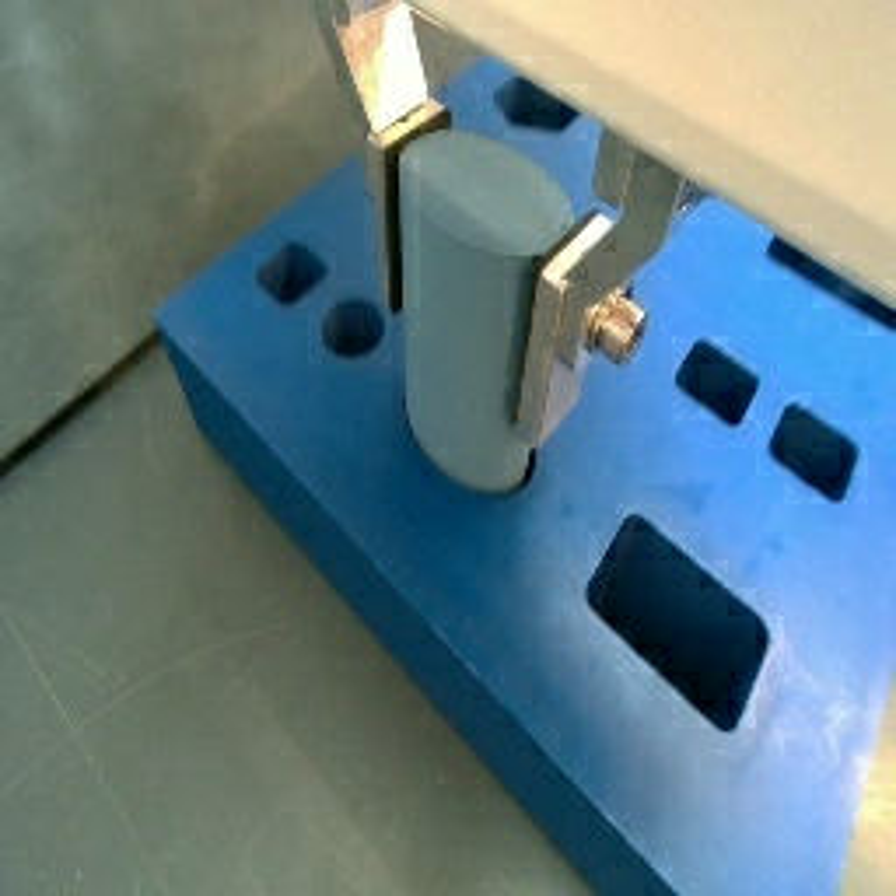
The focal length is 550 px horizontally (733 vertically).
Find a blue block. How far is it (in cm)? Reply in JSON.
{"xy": [750, 537], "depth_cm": 15.9}
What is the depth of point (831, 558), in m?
0.16
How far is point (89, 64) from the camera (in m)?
0.24
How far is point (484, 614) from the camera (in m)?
0.15
